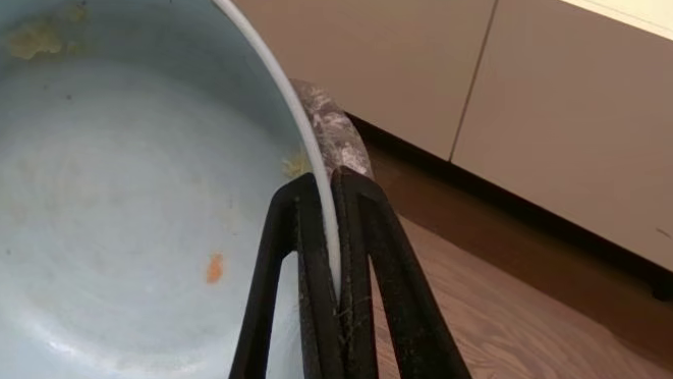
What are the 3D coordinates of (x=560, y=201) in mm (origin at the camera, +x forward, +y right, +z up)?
(943, 304, -18)

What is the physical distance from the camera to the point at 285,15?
104.9cm

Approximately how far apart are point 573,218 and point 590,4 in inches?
11.90

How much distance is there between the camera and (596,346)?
95.0 centimetres

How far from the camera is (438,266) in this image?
3.338ft

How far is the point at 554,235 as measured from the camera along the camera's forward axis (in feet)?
3.575

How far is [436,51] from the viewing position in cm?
91.8

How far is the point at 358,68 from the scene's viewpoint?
1025 millimetres

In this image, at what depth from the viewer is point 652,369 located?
937mm

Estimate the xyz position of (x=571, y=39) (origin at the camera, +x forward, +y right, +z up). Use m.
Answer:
(0.802, 0.268, 0.173)

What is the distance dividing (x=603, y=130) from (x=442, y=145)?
23.5 cm

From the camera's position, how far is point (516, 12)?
0.821m

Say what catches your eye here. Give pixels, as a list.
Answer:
- dish (7, 218)

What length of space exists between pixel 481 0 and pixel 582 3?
119mm

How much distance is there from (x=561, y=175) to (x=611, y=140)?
9.0 cm
